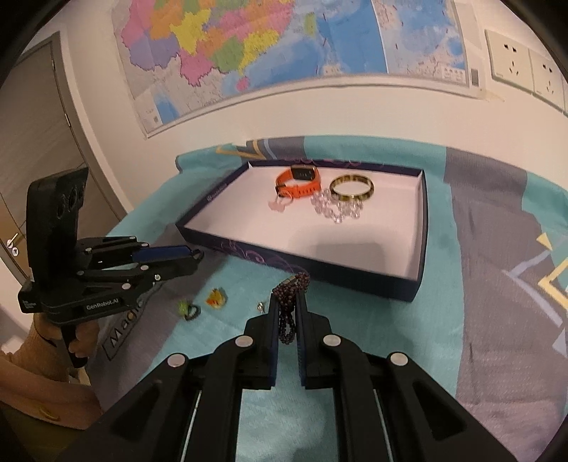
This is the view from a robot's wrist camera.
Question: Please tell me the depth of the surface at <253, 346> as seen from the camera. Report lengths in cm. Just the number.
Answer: 7.3

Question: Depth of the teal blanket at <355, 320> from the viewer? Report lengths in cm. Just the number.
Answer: 16.1

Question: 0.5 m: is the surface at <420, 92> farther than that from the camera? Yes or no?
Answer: No

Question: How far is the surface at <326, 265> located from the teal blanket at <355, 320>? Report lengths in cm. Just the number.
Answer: 5.1

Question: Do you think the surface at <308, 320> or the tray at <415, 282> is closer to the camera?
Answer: surface at <308, 320>

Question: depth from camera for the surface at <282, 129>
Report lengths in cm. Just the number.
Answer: 39.5

